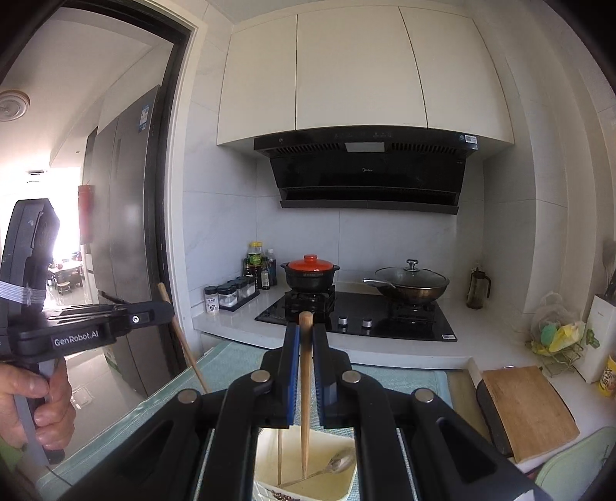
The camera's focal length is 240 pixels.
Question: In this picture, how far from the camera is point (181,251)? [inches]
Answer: 31.8in

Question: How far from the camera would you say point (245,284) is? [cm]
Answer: 108.4cm

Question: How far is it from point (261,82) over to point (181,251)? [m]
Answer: 0.796m

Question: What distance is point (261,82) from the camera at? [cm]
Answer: 78.9cm

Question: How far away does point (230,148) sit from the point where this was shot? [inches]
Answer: 39.6in

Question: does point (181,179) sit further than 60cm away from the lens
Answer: Yep

